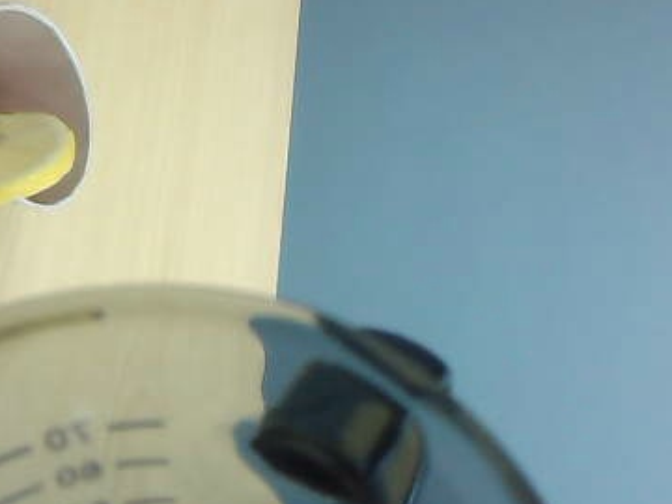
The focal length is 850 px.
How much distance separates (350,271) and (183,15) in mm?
1272

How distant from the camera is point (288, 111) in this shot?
815 mm

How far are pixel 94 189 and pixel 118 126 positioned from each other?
0.054 meters

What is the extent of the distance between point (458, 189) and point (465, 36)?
415mm

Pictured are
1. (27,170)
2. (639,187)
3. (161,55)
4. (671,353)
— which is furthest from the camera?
(639,187)

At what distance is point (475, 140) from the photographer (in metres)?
1.891

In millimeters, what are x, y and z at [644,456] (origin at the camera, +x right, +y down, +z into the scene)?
(525, 348, 1511)

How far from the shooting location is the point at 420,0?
2.147 m

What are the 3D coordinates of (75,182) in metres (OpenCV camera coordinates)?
(-0.102, -0.028, 0.327)

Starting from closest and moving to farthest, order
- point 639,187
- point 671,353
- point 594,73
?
1. point 671,353
2. point 639,187
3. point 594,73

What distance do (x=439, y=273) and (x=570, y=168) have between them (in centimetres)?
33.8

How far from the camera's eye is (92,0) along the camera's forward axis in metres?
0.512

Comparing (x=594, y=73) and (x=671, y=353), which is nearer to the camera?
(x=671, y=353)

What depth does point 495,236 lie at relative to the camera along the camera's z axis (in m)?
1.777

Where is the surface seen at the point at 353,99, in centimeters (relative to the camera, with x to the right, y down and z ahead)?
(4.4, -37.6, 209.1)

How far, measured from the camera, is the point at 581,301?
5.426 feet

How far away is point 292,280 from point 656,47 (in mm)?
904

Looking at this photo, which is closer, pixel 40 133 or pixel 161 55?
pixel 40 133

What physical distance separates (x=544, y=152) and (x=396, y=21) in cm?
57.8

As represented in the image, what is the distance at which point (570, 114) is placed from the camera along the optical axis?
181.9cm

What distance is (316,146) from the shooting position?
2.068m

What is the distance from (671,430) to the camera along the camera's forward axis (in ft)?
4.954

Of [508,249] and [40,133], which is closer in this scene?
[40,133]
